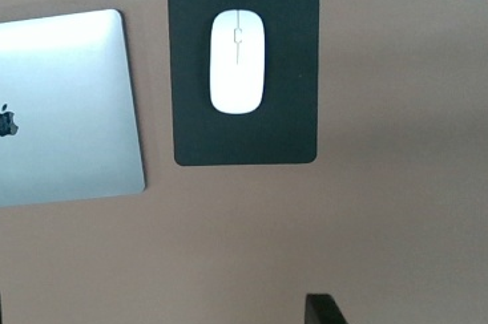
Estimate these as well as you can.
The glossy mouse less wide than 0.09 metres? (Y/N) Answer: Y.
The glossy mouse — real length? I need it in metres. Just the number. Answer: 0.111
How far off is the glossy mouse from whoever took this picture? I need it in metres. Just the number. Answer: 0.549
